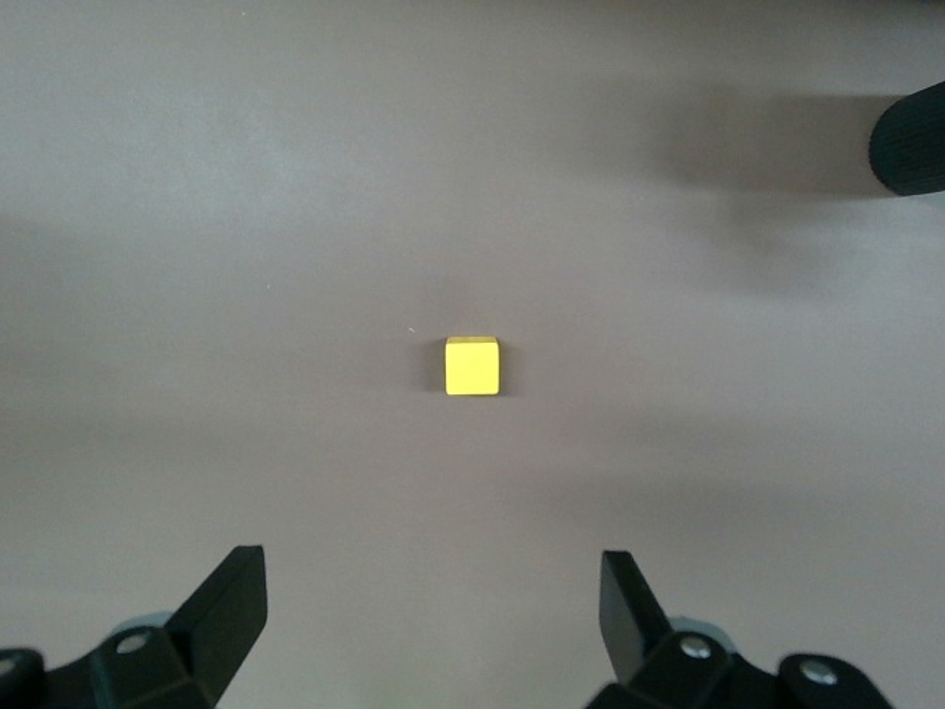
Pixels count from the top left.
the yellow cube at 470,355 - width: 0.05 meters
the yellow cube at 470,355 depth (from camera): 0.54 meters
